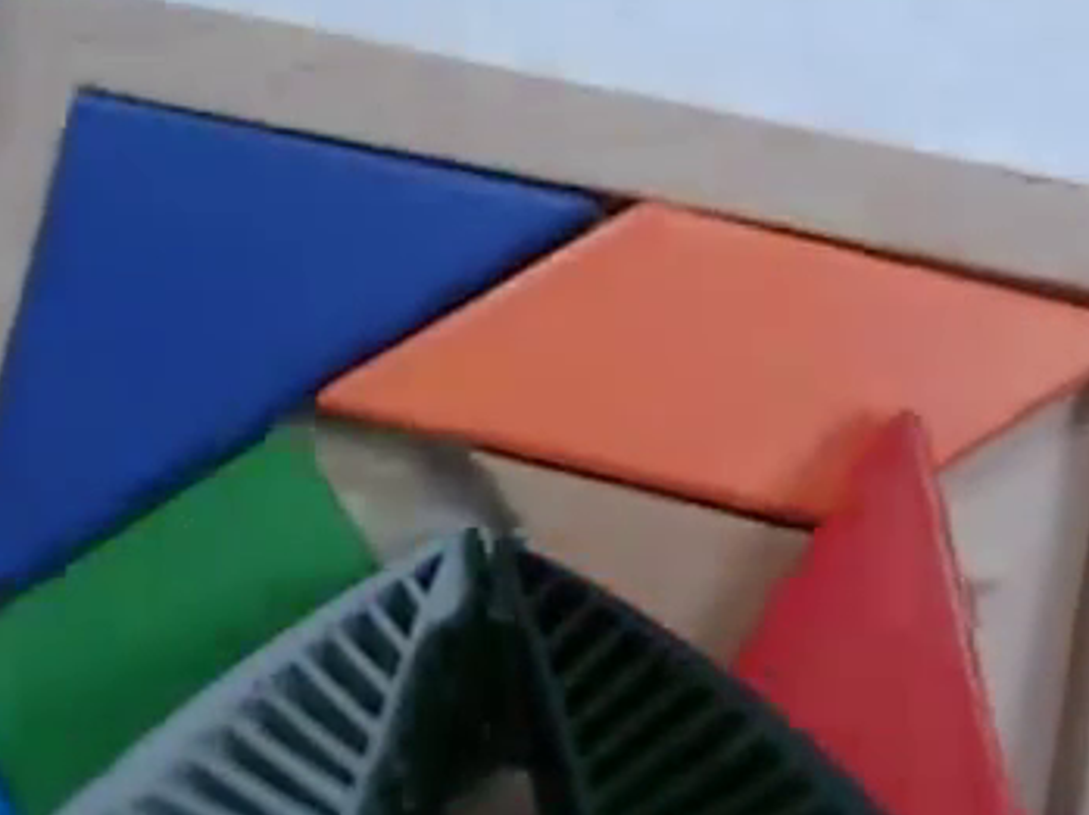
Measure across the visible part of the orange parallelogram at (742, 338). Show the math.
Real size ≈ 2.7 cm
Endpoints: (702, 504), (769, 228)
Apparent size = √((769 - 702)² + (504 - 228)²) = 284 px
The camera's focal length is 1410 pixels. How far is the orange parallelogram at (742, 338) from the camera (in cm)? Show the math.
Distance from the camera = focal length · real size / apparent size = 1410 · 2.7 / 284 = 13.4 cm
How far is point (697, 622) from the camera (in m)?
0.132
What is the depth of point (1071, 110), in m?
0.144
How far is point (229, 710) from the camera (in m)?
0.100
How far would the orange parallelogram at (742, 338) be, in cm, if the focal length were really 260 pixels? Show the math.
Distance from the camera = focal length · real size / apparent size = 260 · 2.7 / 284 = 2.5 cm
